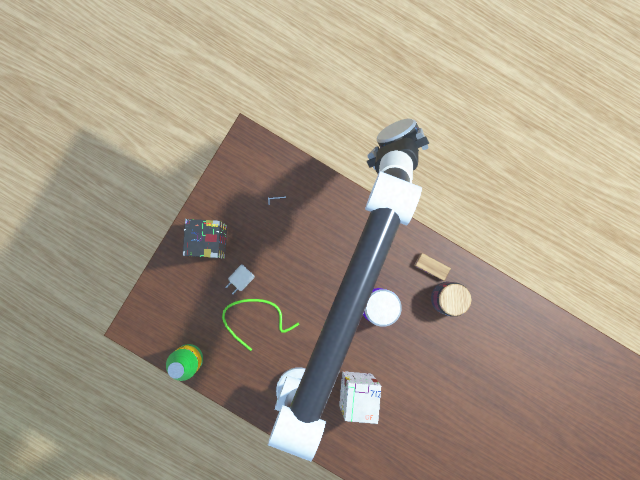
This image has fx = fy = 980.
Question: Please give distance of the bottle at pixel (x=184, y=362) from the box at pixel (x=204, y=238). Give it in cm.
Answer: ~24 centimeters

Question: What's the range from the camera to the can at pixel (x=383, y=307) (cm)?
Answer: ~194 centimeters

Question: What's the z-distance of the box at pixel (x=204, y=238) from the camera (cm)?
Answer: ~183 centimeters

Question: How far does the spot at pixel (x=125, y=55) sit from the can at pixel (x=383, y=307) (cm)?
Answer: ~128 centimeters

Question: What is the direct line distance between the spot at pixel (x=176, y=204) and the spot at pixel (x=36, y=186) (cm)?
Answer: ~40 centimeters

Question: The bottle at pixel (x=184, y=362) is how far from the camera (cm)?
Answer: ~184 centimeters

